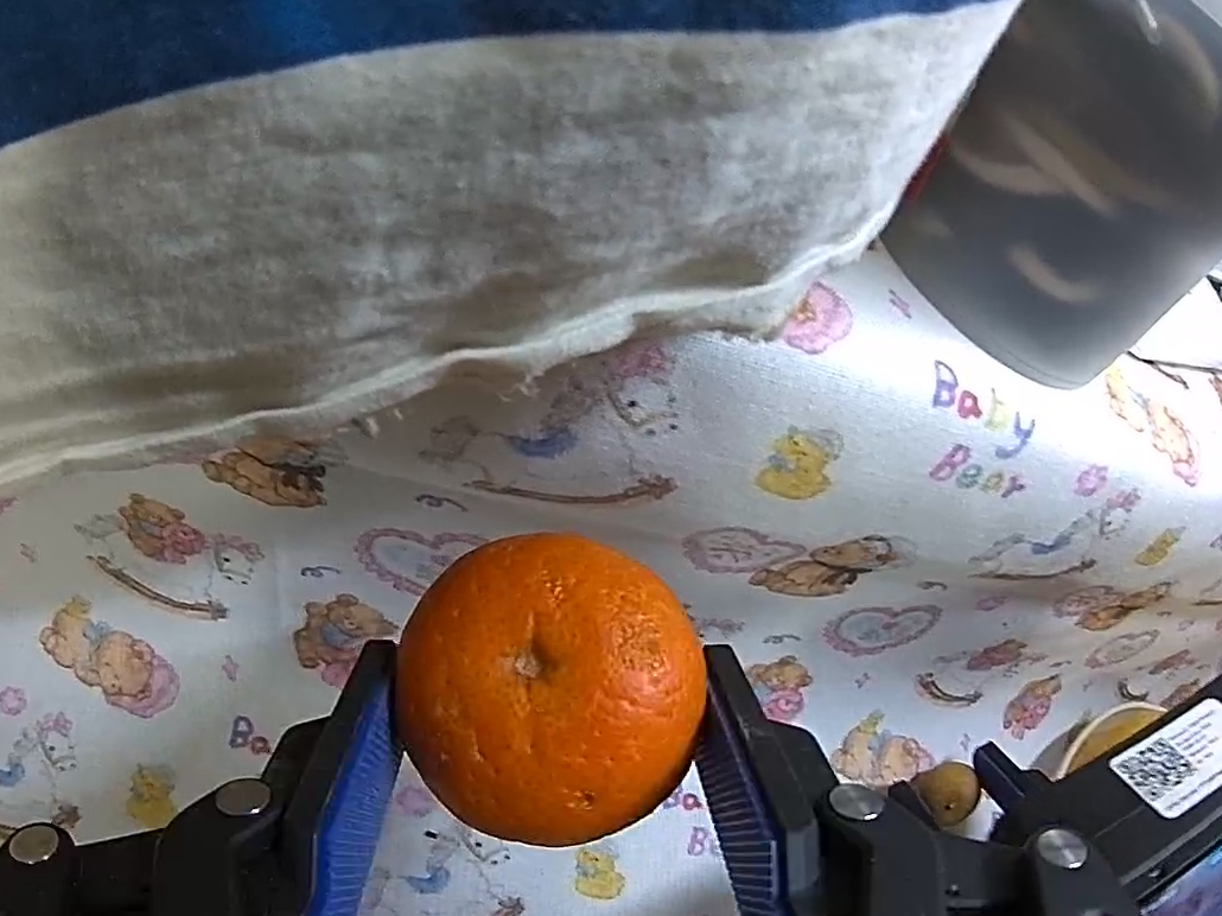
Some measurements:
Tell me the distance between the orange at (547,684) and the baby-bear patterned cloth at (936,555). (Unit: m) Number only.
0.113
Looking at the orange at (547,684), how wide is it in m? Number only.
0.045
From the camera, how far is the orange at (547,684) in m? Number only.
0.097
